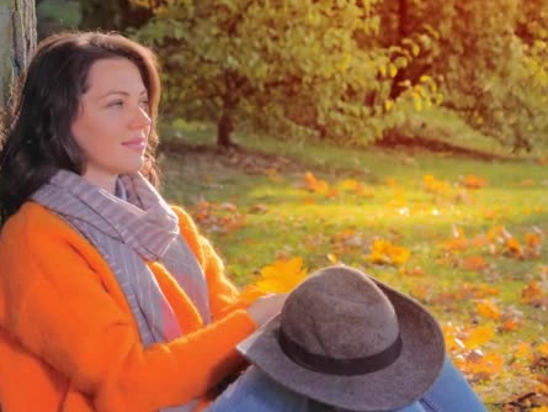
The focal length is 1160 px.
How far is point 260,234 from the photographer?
7741mm

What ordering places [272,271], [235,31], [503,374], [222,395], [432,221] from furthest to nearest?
[235,31] > [432,221] > [503,374] > [272,271] > [222,395]

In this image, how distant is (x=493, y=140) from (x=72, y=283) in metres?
12.1

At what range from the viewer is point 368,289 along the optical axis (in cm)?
272

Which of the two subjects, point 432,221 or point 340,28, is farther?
point 340,28

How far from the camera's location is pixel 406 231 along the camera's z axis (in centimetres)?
812

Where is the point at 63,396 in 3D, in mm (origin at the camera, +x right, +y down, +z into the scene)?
(-538, 486, 2950)

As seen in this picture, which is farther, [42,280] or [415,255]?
[415,255]

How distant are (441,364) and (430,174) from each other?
888 centimetres

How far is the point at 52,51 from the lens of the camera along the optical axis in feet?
10.1

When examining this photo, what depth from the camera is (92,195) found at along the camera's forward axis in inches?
116

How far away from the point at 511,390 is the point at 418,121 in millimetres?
10309

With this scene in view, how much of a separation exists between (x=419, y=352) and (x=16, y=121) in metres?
1.22

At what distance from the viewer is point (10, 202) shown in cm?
310

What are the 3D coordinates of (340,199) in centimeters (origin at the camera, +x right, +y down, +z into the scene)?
(55, -6, 954)

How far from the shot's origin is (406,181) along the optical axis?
11.0 metres

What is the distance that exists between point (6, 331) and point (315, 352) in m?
0.85

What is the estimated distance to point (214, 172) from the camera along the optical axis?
1051 cm

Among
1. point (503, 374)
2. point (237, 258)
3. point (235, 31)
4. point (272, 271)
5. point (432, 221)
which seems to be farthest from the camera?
point (235, 31)

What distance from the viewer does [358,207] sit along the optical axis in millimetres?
9106

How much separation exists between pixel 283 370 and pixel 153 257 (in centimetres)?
59

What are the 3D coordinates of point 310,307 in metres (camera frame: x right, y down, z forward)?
(0.08, 0.23, 2.66)
